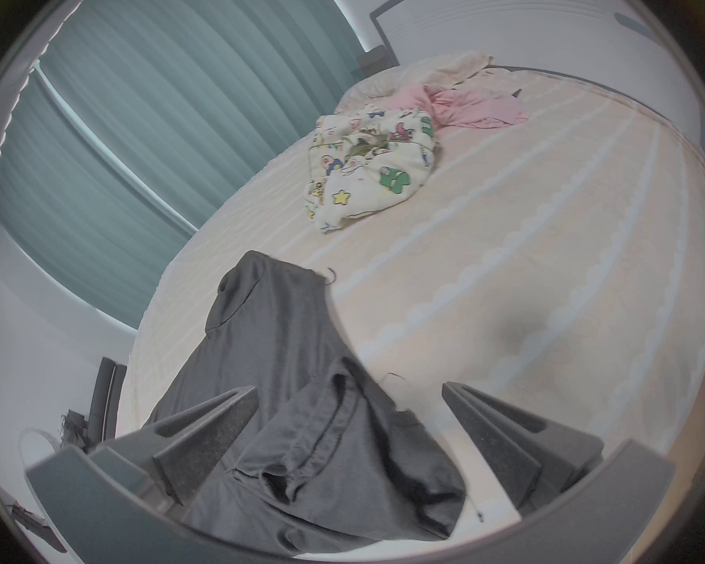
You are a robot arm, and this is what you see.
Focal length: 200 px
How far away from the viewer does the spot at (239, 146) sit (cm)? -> 110.1
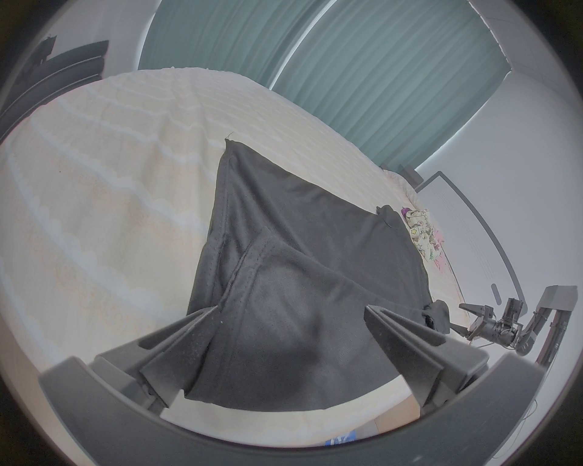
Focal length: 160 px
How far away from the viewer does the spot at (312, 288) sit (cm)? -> 15.3
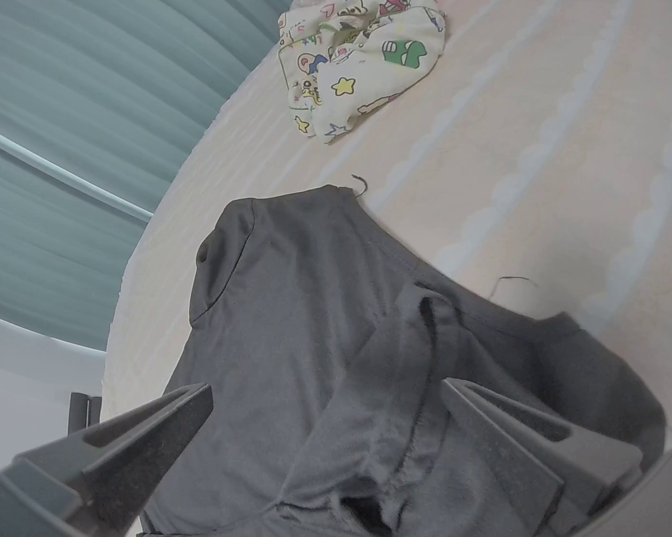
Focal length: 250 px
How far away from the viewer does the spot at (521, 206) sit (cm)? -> 12.2
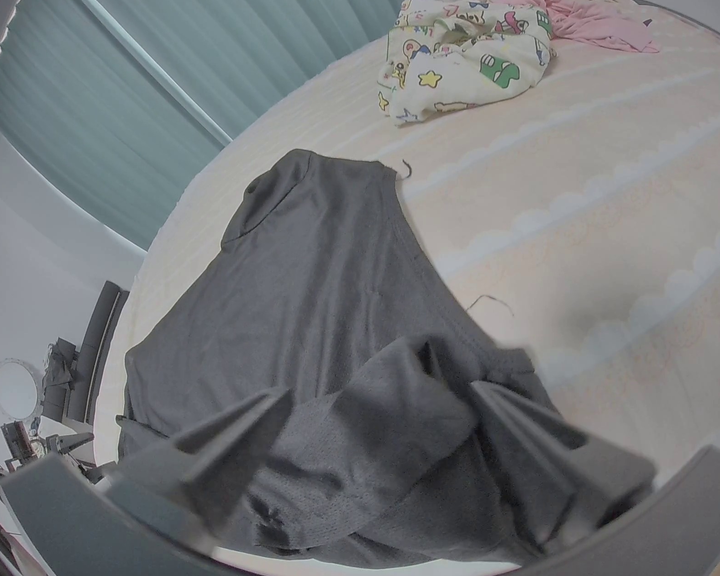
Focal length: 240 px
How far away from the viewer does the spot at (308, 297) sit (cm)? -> 17.7
